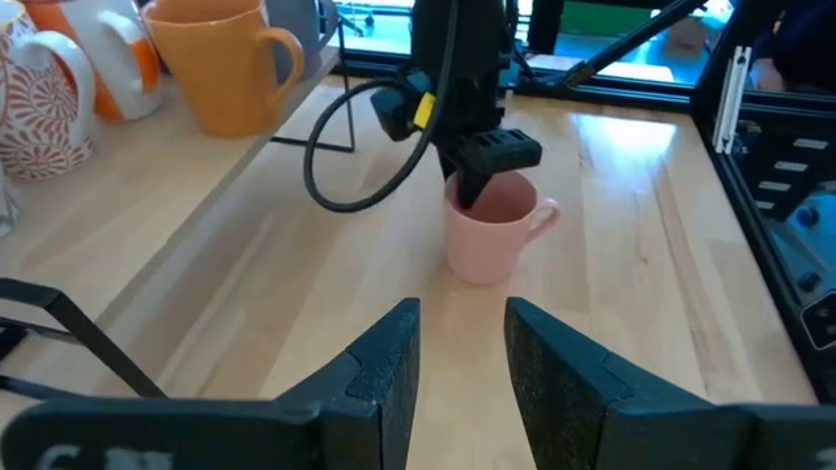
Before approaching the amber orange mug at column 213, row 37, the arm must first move 16.1cm to the left and 9.0cm up.
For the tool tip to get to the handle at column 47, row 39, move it 25.8cm to the left, 8.5cm up and 20.7cm forward.
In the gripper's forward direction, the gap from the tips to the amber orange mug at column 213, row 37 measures 23.7cm.
